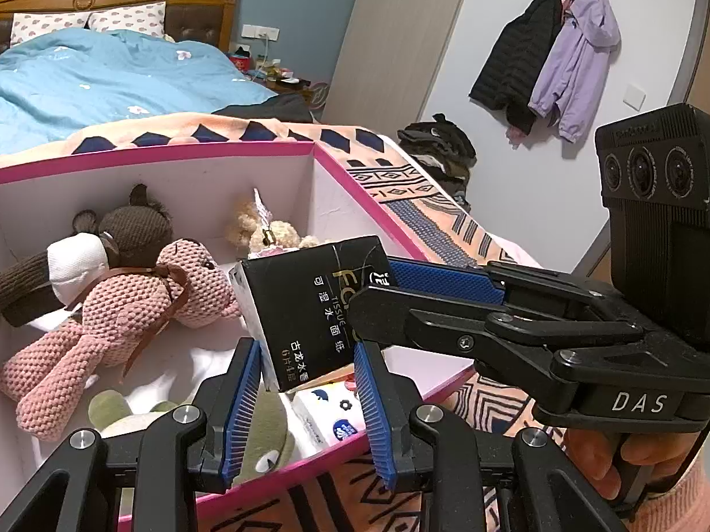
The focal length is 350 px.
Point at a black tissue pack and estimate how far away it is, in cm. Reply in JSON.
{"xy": [293, 297], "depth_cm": 12.0}
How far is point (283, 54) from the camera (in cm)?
207.6
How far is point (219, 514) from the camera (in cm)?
16.7
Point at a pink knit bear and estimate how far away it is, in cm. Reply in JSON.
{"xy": [46, 378], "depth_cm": 16.2}
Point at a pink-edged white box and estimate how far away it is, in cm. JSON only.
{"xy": [24, 206], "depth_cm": 21.0}
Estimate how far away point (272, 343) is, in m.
0.11
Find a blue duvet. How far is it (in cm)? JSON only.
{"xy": [56, 84], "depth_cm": 83.5}
